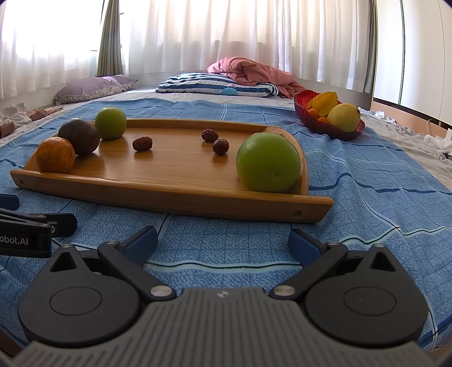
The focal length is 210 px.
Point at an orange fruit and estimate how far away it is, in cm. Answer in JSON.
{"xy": [55, 154], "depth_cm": 17.7}
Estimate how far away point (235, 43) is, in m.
1.445
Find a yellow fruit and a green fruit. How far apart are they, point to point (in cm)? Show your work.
Yellow fruit: at (344, 116), depth ~ 43.3 cm
Green fruit: at (267, 161), depth ~ 16.7 cm
Offset in the image plane ~ 29.1 cm
Depth offset = 43.3 - 16.7 = 26.6 cm
Total distance = sqrt(offset in the image plane**2 + depth offset**2) = sqrt(29.1**2 + 26.6**2) = 39.4 cm
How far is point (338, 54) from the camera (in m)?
1.351
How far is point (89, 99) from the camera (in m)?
1.073
